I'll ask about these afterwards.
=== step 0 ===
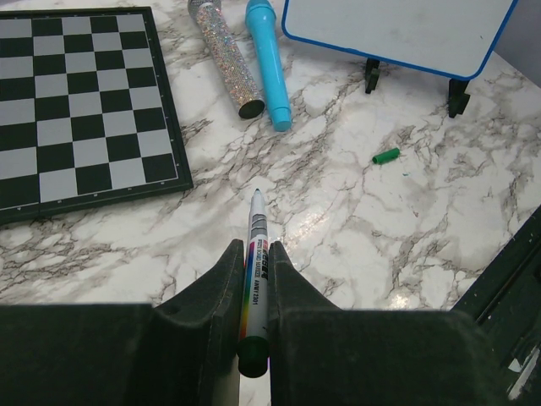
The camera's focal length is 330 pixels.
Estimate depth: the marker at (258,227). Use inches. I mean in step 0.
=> It's roughly 6.5 inches from the lens.
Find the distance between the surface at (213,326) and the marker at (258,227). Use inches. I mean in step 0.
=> My estimate is 3.9 inches.
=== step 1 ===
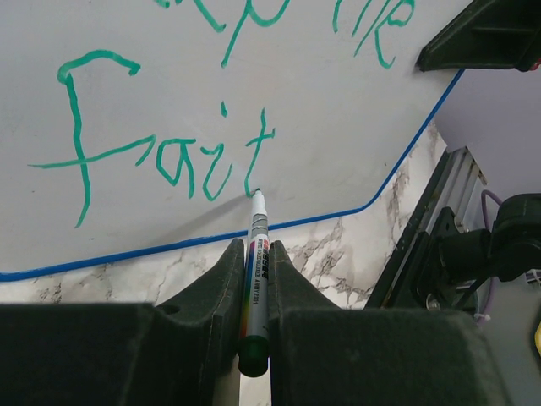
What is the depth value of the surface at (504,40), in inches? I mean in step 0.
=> Estimated at 24.8 inches.
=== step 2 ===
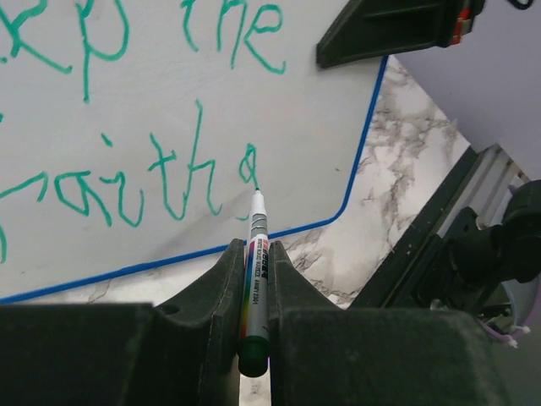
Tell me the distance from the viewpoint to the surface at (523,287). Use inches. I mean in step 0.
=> I'd say 16.5 inches.
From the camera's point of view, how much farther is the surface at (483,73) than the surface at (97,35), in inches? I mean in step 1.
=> The surface at (483,73) is farther by 17.7 inches.
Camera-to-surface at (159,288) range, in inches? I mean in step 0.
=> Maybe 13.6 inches.
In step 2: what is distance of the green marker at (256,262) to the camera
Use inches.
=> It's about 5.2 inches away.
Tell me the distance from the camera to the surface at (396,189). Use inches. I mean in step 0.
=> Roughly 17.8 inches.
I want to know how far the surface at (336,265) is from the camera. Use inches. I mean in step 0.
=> It's about 15.4 inches away.
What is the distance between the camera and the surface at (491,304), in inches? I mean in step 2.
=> Roughly 16.5 inches from the viewpoint.
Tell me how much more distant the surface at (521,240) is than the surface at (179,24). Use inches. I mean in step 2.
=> 5.9 inches farther.
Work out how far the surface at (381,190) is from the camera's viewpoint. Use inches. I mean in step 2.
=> I'd estimate 16.3 inches.
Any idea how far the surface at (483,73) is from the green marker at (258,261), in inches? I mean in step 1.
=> Roughly 24.5 inches in a straight line.
